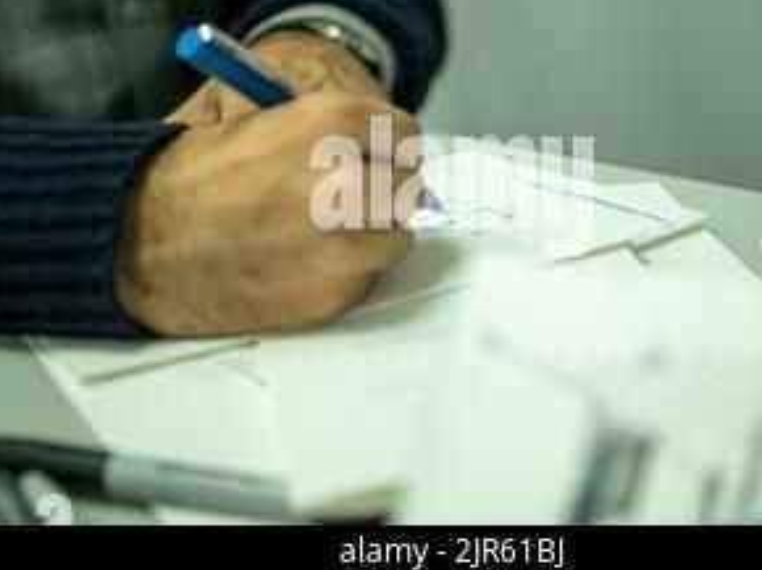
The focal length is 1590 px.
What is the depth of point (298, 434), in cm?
46.8
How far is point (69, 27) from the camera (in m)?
0.71
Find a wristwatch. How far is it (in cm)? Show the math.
Position in the image: (345, 40)
Edge pixels: (300, 19), (382, 61)
Size in the image = sqrt((382 - 300)^2 + (61 - 19)^2) = 92 px
True size ≈ 4.1 cm
Distance = focal length * true size / size in the image = 1590 * 4.1 / 92 = 70.9 cm
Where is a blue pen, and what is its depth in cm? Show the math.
Position in the image: (240, 72)
Edge pixels: (182, 32), (445, 208)
Size in the image = sqrt((445 - 182)^2 + (208 - 32)^2) = 316 px
True size ≈ 11.1 cm
Distance = focal length * true size / size in the image = 1590 * 11.1 / 316 = 55.9 cm
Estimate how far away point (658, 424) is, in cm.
40.4
